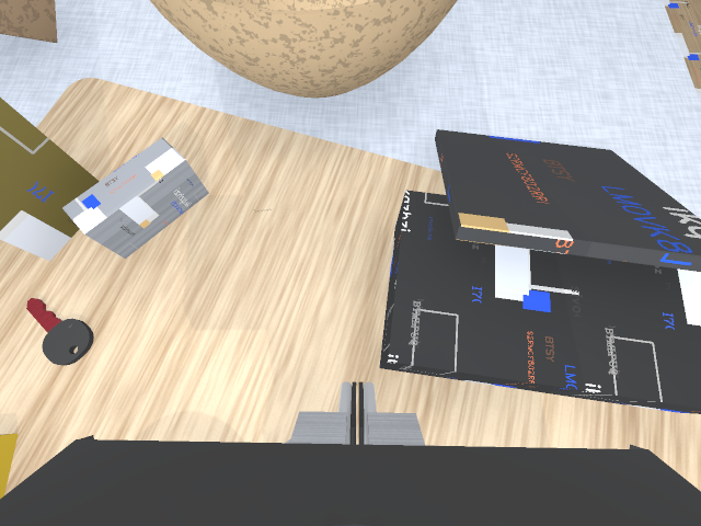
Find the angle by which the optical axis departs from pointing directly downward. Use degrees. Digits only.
20
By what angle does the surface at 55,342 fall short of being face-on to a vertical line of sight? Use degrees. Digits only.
0
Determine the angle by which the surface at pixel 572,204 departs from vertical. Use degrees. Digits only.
58
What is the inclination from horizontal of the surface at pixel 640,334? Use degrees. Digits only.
0
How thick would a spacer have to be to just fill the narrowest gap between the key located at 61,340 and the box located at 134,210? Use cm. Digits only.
3.5
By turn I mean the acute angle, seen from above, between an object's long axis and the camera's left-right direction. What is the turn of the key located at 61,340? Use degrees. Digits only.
40
